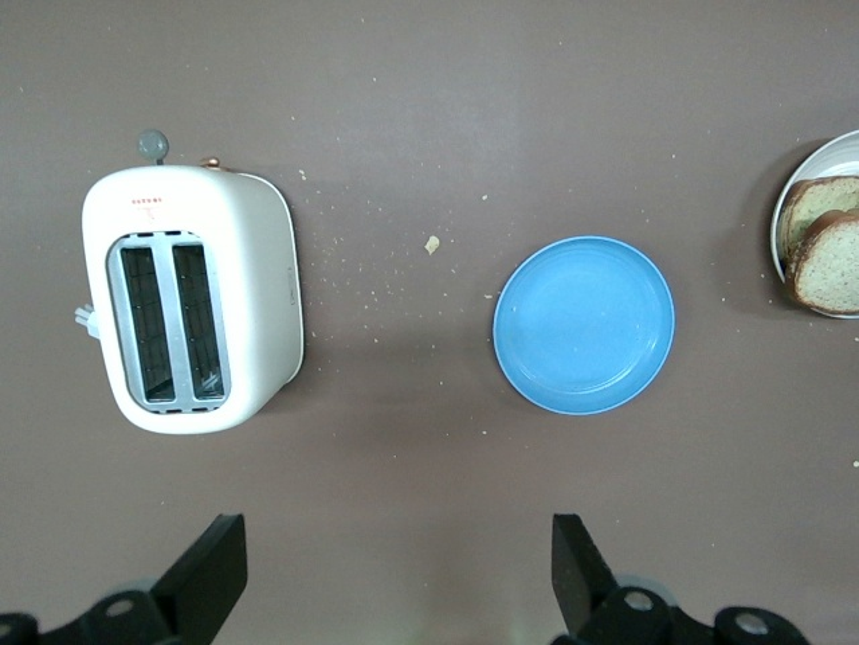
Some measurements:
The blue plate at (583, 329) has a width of 19.5 centimeters.
